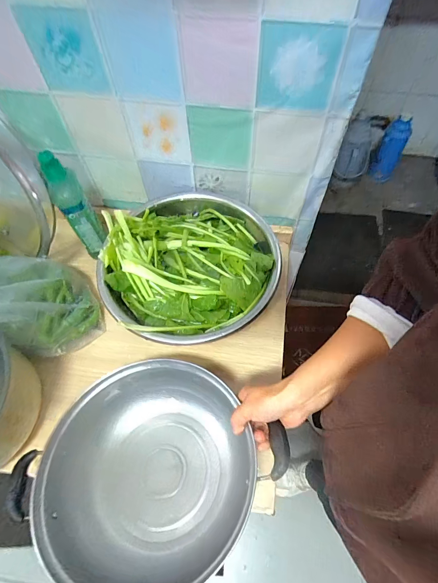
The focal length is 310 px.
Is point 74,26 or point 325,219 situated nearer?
point 74,26

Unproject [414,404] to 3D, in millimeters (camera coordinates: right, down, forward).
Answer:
(137, 80, 212)

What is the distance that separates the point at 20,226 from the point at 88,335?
0.24m

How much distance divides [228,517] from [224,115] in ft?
1.79

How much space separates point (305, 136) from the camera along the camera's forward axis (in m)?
0.47

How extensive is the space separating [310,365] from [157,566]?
309 millimetres

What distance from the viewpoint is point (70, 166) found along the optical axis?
0.59 m

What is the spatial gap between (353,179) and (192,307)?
155.4 cm

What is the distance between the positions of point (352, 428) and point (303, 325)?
1.08m

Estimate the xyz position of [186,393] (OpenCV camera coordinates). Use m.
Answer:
(-0.048, 0.154, 0.464)

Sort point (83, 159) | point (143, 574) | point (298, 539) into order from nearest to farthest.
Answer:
1. point (143, 574)
2. point (83, 159)
3. point (298, 539)

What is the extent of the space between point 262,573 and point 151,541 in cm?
80.3

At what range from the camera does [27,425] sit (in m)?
0.45

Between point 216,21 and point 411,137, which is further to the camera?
point 411,137

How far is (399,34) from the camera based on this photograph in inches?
51.04

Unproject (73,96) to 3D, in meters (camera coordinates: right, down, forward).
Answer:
(-0.211, -0.282, 0.482)

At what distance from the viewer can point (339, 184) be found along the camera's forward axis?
1.68 metres

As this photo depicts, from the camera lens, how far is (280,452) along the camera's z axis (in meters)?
0.35

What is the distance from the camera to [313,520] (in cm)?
98.6

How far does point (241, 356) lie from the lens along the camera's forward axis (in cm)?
52.9

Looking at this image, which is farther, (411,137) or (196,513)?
(411,137)

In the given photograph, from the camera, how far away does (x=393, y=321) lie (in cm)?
30.7

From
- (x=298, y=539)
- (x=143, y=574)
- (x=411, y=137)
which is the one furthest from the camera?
(x=411, y=137)
